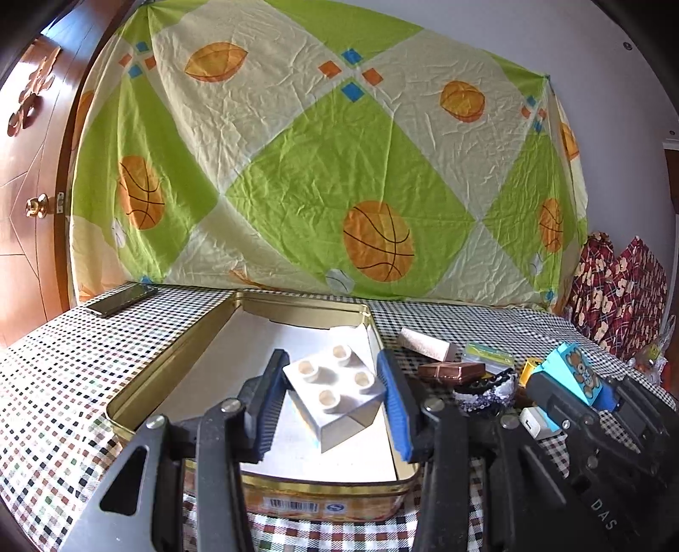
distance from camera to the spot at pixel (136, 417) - 0.135 metres
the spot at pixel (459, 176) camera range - 0.477 metres
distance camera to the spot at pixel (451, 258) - 0.525 metres
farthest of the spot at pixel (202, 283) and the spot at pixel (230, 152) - the spot at pixel (202, 283)
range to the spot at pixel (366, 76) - 0.395 metres
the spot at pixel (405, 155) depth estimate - 0.453 metres
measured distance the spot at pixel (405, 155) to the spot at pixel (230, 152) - 0.340 metres
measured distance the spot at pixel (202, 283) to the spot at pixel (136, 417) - 0.390 metres
